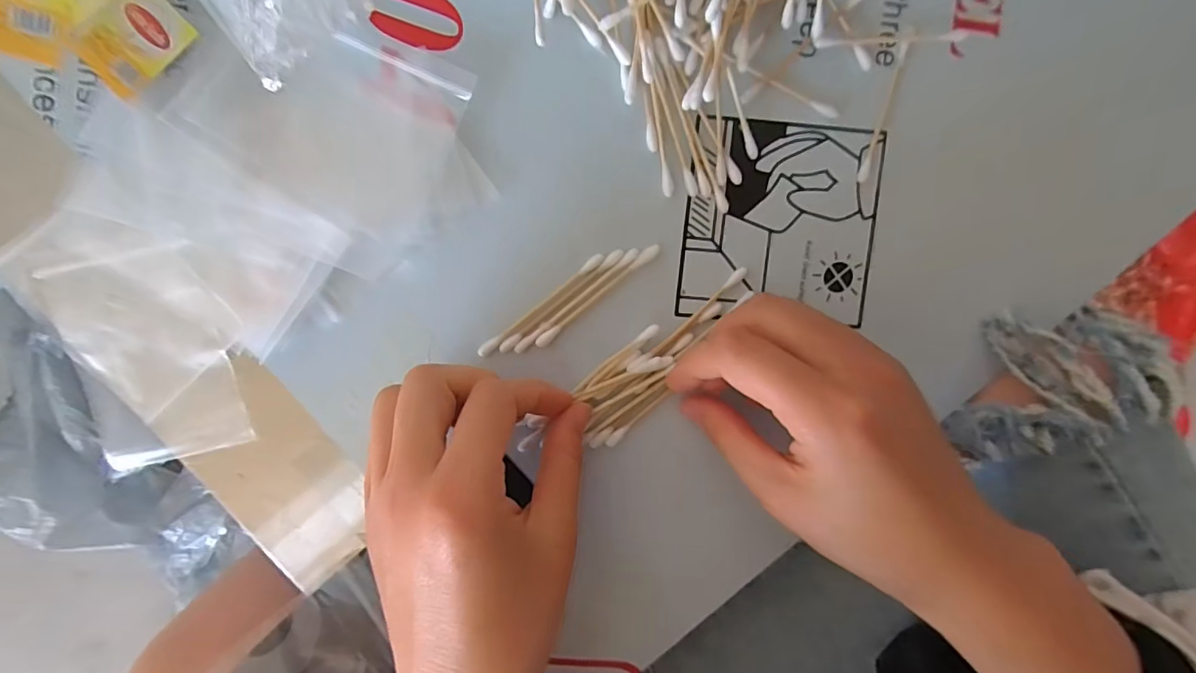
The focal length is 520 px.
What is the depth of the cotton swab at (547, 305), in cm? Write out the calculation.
Edges: (479, 357), (605, 257)
Actual size ≈ 7.3 cm
Size in pixels = √((605 − 479)² + (357 − 257)²) = 161 px
Distance = focal length × actual size / size in pixels = 520 × 7.3 / 161 = 23.6 cm
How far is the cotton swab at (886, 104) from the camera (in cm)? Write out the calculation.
Edges: (905, 41), (860, 183)
Actual size ≈ 6.9 cm
Size in pixels = √((905 − 860)² + (183 − 41)²) = 149 px
Distance = focal length × actual size / size in pixels = 520 × 6.9 / 149 = 24.1 cm
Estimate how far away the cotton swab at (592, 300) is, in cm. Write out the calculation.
Edges: (535, 346), (659, 246)
Actual size ≈ 7.2 cm
Size in pixels = √((659 − 535)² + (346 − 246)²) = 159 px
Distance = focal length × actual size / size in pixels = 520 × 7.2 / 159 = 23.5 cm
